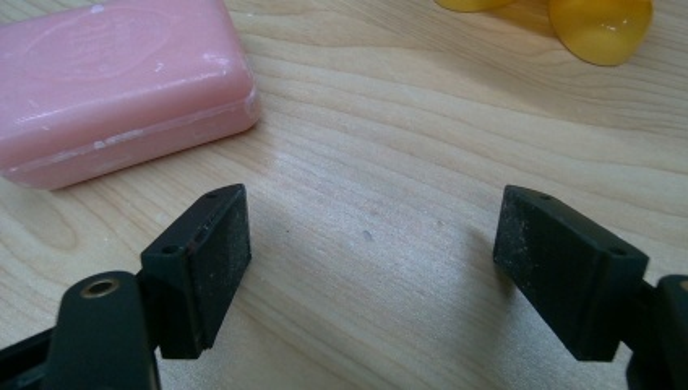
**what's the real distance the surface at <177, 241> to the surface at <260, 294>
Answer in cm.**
Just about 4.0 cm.

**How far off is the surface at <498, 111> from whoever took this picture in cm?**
About 12.9 cm.

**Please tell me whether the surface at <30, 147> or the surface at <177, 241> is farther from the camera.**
The farther one is the surface at <30, 147>.

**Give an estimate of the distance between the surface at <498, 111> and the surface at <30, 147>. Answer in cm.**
It comes to 14.7 cm.

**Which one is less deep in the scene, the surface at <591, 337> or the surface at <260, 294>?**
Should be the surface at <591, 337>.

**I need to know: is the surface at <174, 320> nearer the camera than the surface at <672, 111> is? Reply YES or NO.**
YES

